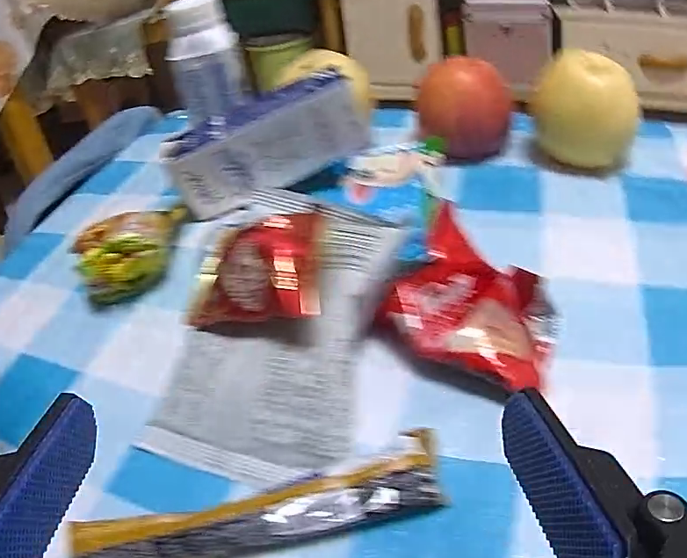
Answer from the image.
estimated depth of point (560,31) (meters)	1.144
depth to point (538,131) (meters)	0.346
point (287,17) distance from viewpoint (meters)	1.386
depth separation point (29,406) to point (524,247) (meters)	0.045
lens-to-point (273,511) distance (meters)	0.177
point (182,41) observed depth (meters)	0.359
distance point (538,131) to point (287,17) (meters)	1.250
